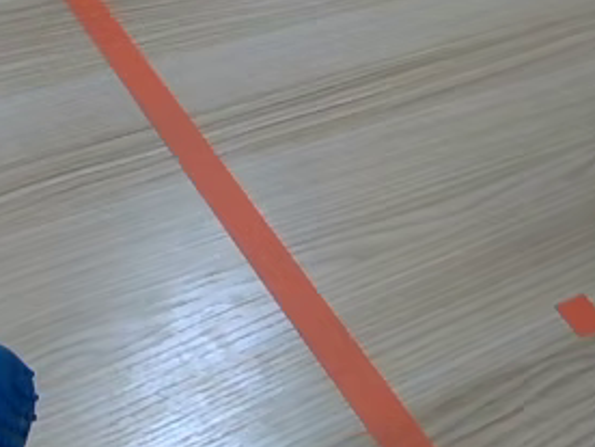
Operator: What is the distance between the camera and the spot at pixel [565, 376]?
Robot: approx. 14.4 in
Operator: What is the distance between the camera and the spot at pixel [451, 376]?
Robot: approx. 14.1 in
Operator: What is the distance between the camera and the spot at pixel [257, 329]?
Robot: approx. 14.2 in
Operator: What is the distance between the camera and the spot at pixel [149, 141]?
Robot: approx. 17.0 in
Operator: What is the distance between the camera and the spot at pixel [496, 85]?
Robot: approx. 20.0 in
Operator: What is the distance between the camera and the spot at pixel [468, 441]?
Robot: approx. 13.2 in
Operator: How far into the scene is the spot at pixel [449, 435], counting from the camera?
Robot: approx. 13.2 in
